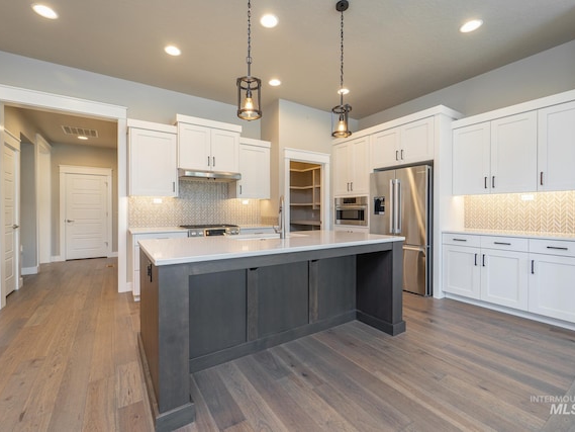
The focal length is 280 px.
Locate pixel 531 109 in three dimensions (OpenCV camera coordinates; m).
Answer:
(2.69, -1.17, 3.14)

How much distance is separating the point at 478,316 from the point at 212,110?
477 centimetres

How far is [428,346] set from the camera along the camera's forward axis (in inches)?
95.8

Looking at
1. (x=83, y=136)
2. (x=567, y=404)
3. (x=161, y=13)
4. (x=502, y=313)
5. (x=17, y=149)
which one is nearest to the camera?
(x=567, y=404)

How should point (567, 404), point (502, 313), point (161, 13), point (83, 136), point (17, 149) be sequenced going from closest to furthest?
point (567, 404)
point (161, 13)
point (502, 313)
point (17, 149)
point (83, 136)

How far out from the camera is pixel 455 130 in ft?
12.5

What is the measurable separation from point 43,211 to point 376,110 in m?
7.47

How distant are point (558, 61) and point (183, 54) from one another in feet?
14.4

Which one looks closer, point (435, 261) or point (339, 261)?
point (339, 261)

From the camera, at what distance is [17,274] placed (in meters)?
4.06

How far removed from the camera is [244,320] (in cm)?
224

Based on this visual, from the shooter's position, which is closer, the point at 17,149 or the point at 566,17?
the point at 566,17

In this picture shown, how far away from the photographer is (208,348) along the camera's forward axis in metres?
2.08

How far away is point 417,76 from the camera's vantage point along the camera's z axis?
3.96m

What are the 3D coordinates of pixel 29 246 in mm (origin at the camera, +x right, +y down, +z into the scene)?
(-4814, 567, 5041)

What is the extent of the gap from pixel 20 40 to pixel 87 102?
0.84m

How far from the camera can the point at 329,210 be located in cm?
529

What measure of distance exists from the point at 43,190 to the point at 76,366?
5892mm

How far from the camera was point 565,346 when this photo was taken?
2453 mm

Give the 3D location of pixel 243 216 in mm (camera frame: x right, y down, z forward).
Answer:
(-813, 1, 5018)

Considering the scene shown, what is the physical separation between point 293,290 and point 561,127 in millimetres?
3213

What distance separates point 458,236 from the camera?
3.64 meters

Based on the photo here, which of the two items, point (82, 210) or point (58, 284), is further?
point (82, 210)
